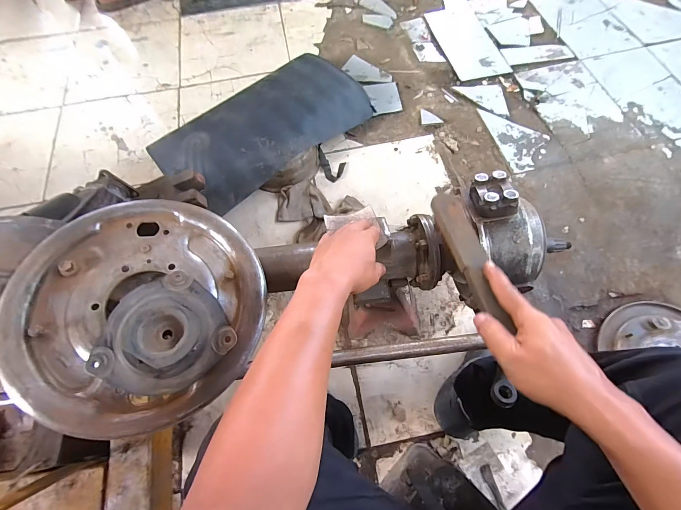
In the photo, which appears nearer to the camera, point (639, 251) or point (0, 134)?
point (639, 251)

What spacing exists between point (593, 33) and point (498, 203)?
117.1cm

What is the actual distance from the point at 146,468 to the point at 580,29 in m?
1.726

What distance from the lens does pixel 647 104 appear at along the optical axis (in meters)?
0.962

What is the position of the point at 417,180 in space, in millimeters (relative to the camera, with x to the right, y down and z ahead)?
(226, -218, 911)

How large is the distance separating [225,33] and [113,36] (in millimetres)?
377

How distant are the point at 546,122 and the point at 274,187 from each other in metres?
0.857

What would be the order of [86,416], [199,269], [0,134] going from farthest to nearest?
[0,134] > [199,269] > [86,416]

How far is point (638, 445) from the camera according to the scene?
9.04 inches

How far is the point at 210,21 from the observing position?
1.114m

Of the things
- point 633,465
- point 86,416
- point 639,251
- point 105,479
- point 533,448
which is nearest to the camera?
point 633,465

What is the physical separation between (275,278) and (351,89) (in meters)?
0.677

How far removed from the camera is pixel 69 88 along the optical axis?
998 mm

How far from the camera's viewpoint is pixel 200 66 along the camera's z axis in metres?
1.062

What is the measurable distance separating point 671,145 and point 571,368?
108.7 cm

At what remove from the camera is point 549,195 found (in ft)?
2.823

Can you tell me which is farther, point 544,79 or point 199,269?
point 544,79

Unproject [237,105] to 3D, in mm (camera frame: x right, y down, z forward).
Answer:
(-283, -411, 854)

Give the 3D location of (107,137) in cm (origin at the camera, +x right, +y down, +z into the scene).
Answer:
(-71.3, -35.9, 94.8)

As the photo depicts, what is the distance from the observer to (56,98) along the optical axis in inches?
38.50

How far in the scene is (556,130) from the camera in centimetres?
94.5

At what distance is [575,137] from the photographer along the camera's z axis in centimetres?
92.9

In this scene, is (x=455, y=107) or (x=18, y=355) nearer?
(x=18, y=355)
